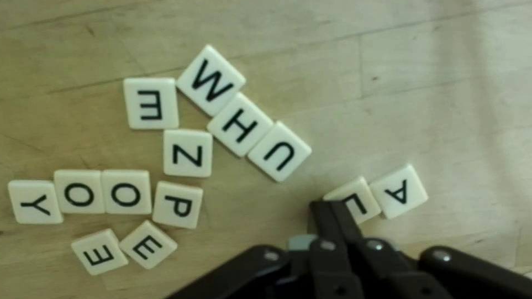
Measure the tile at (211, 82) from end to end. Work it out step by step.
Real size ≈ 1.9 cm
Edges: (190, 63), (230, 99)
Apparent size = √((230 − 190)² + (99 − 63)²) = 54 px
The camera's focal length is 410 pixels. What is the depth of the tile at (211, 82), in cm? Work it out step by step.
Distance from the camera = focal length × real size / apparent size = 410 × 1.9 / 54 = 14.4 cm
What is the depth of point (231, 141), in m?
0.156
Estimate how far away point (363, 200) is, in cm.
17.0
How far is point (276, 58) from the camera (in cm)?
14.6
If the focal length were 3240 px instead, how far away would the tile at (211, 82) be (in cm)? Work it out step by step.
Distance from the camera = focal length × real size / apparent size = 3240 × 1.9 / 54 = 114.0 cm
